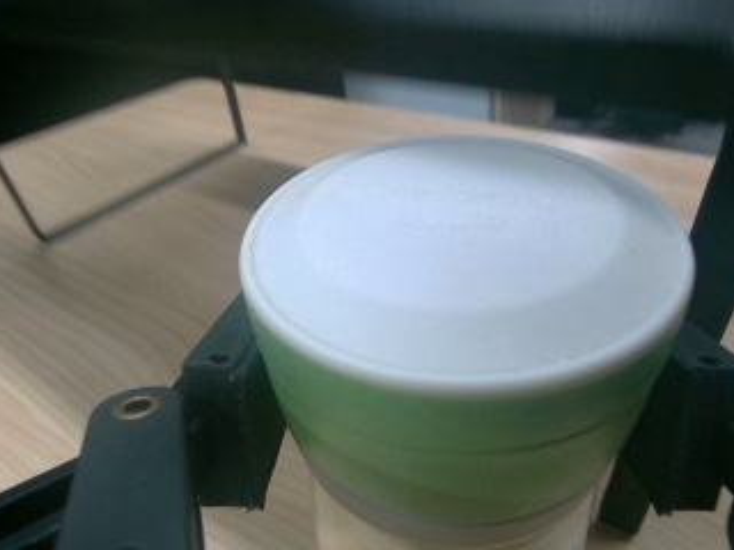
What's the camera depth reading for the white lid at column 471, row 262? The white lid at column 471, row 262 lies at roughly 5.8 cm from the camera.
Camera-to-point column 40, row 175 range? Point column 40, row 175 lies at roughly 46.2 cm from the camera.
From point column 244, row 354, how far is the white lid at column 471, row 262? The estimated distance from the white lid at column 471, row 262 to point column 244, row 354 is 3.6 cm.
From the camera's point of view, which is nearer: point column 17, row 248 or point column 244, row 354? Of point column 17, row 248 and point column 244, row 354, the camera is closer to point column 244, row 354.
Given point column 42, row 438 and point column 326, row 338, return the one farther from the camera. Between point column 326, row 338 and point column 42, row 438, the one that lies farther from the camera is point column 42, row 438.
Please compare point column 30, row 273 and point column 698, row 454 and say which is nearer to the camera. Weighing point column 30, row 273 against point column 698, row 454 for camera distance, the nearer is point column 698, row 454.
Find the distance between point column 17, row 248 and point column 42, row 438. The direct distance between point column 17, row 248 and point column 42, row 438 works out to 19.4 cm.
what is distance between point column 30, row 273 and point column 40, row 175 Taking depth into account, point column 30, row 273 and point column 40, row 175 are 17.5 cm apart.
